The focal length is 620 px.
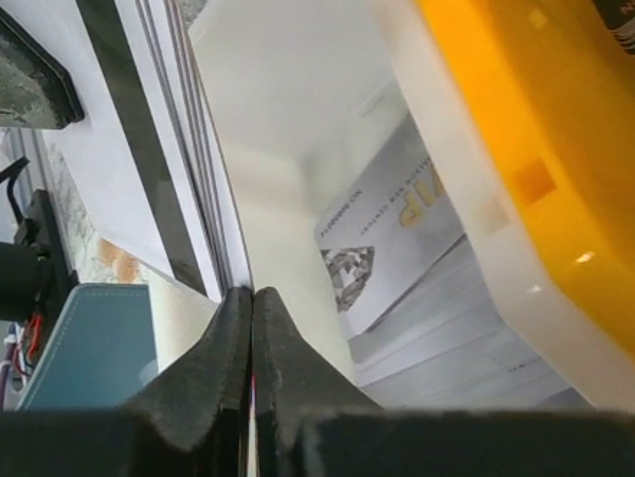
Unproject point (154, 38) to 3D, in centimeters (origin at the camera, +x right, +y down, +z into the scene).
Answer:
(-2.9, -3.5, 10.6)

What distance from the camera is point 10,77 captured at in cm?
13.1

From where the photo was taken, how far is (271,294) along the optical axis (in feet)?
0.44

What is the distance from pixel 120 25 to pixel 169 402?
69 mm

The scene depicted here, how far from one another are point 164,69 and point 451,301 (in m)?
0.12

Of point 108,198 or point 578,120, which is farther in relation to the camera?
point 108,198

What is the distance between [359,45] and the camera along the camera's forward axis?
0.22 metres

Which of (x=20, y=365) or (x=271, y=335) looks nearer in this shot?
(x=271, y=335)

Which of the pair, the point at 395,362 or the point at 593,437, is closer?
the point at 593,437

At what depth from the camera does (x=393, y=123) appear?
0.24 m

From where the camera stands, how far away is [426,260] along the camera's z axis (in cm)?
20.2

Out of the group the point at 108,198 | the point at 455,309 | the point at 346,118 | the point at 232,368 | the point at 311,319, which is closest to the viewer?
the point at 232,368

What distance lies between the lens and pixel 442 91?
0.12m

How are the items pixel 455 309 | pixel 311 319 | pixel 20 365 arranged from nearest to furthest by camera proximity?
pixel 455 309 → pixel 311 319 → pixel 20 365

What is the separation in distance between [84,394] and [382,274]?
162 millimetres

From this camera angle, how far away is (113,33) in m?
0.11

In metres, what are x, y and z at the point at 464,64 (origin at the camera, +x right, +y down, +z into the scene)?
(0.027, -0.033, 0.119)

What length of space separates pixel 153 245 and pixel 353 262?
90 millimetres

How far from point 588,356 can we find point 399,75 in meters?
0.07

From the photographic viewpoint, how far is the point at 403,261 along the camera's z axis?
209mm

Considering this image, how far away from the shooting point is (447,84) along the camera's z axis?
0.404 feet

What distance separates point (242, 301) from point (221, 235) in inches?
0.63

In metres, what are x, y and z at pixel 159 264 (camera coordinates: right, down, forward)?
(-0.041, 0.007, 0.158)
